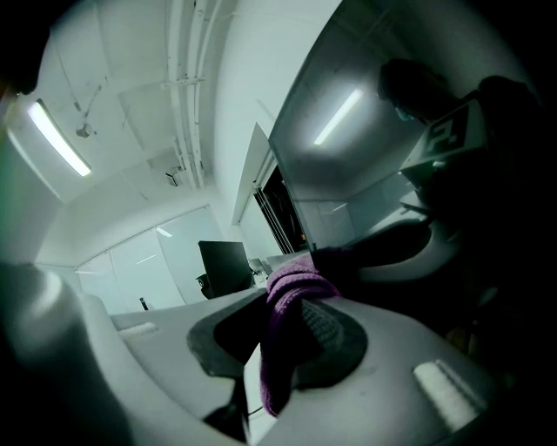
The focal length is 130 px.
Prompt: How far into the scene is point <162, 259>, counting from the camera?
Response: Approximately 1.98 meters.

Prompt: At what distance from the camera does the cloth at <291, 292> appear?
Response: Around 0.09 meters.

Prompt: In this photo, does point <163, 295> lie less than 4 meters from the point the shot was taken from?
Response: yes

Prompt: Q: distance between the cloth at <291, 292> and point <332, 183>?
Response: My estimate is 0.08 meters.

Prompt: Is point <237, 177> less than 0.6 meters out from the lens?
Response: no

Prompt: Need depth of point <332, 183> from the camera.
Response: Approximately 0.07 meters.

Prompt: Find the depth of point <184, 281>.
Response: 2.04 meters.

